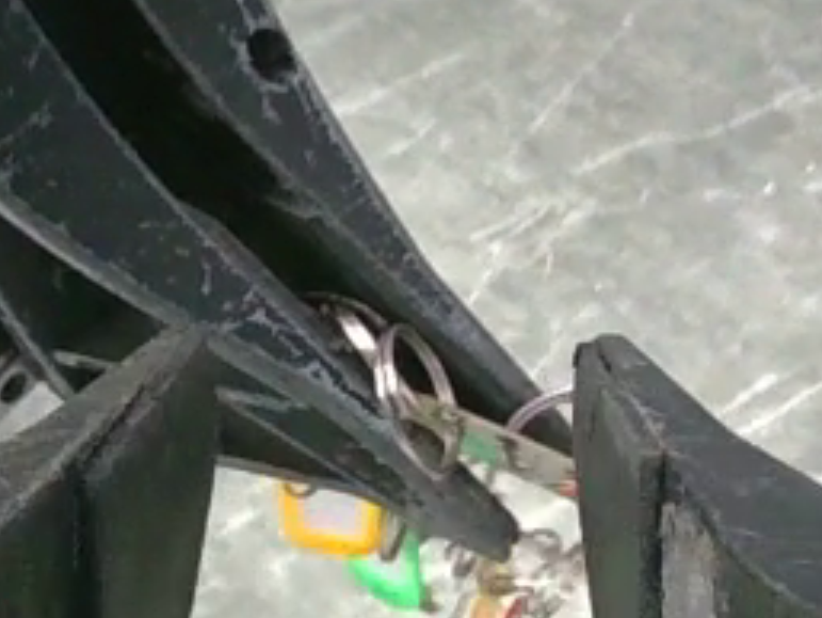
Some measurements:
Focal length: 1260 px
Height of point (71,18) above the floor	0.377m
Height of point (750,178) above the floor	0.000m
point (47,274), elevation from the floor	0.351m
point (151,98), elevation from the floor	0.361m
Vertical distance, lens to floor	0.499m
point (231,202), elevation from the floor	0.346m
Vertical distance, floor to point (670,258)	0.000m
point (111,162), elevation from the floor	0.373m
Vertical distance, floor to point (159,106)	0.360m
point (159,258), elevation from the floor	0.362m
